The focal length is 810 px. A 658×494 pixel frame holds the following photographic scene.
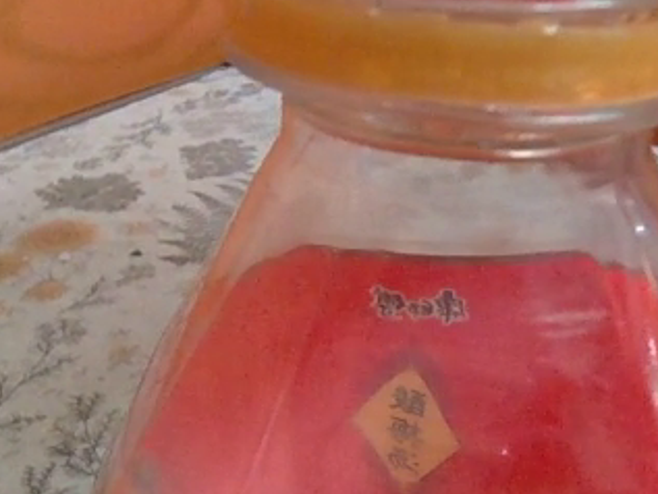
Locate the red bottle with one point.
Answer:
[449, 486]

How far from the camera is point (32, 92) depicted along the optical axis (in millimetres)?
646

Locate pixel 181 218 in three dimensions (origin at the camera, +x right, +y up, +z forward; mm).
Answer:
(-84, 15, 485)

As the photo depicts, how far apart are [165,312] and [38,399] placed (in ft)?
0.249

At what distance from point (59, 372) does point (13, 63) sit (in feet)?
1.141

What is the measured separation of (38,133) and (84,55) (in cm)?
10.3

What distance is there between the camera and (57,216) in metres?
0.485

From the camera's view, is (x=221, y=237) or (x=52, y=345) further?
(x=221, y=237)

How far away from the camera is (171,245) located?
0.457 meters

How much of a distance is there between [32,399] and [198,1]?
520 mm

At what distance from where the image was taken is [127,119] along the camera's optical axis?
2.074 feet

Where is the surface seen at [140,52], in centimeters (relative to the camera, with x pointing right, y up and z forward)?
(-15.9, 16.5, 72.9)

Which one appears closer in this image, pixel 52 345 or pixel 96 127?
pixel 52 345

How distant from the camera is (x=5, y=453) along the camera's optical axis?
0.311 m

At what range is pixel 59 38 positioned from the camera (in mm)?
655

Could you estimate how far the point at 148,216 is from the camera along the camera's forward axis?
487mm

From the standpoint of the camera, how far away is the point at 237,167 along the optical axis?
55.7 centimetres
